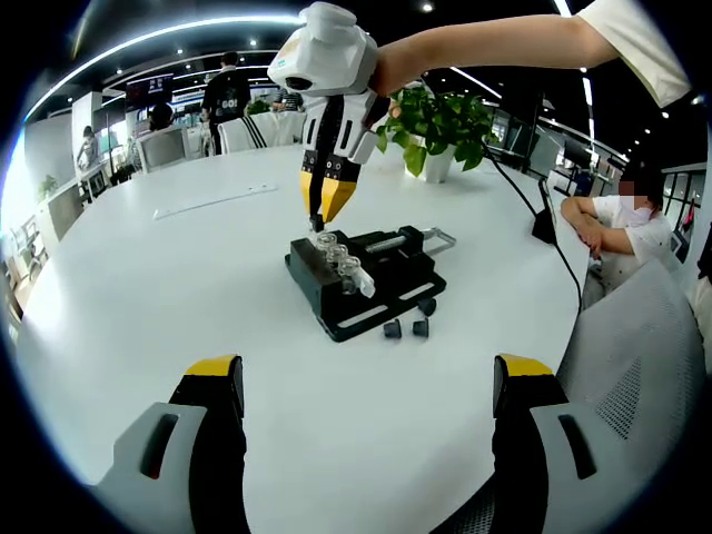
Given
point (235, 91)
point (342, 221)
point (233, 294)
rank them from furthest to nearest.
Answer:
point (235, 91), point (342, 221), point (233, 294)

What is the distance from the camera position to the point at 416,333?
8.43 inches

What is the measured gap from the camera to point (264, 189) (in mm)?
491

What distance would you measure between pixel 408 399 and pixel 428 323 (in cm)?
8.1

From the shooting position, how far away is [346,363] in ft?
0.607

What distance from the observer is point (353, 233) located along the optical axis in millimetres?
365

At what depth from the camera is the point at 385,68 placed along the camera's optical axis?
15.6 centimetres

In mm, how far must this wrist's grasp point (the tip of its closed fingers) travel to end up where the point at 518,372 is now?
75

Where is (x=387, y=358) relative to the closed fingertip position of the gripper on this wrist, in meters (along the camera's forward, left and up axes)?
(0.076, -0.018, -0.029)

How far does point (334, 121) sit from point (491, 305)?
0.274 metres

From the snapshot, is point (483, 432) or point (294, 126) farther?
point (294, 126)

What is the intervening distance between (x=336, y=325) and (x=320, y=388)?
0.212ft

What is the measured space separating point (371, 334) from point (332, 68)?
0.227 metres

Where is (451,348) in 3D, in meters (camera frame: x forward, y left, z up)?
(0.204, -0.084, -0.087)

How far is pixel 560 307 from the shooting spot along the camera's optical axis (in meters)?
0.259

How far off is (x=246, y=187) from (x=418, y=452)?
58.2cm

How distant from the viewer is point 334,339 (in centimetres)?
20.2

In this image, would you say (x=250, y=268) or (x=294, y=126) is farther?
(x=294, y=126)

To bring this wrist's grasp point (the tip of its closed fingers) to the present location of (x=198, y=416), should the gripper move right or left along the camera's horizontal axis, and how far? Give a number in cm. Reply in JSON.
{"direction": "left", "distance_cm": 6.0}

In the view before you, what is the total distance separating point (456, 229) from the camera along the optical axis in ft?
1.372

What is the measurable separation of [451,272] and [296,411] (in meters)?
0.253

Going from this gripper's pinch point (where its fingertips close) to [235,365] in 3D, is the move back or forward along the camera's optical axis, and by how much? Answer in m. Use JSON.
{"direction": "back", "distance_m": 0.029}

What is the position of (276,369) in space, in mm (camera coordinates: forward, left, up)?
(170, 72, -92)

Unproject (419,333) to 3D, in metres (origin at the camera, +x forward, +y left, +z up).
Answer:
(0.212, -0.054, -0.071)

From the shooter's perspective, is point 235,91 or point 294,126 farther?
point 235,91

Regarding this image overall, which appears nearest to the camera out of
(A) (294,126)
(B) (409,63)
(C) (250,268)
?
(B) (409,63)

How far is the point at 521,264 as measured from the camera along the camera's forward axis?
1.136 feet
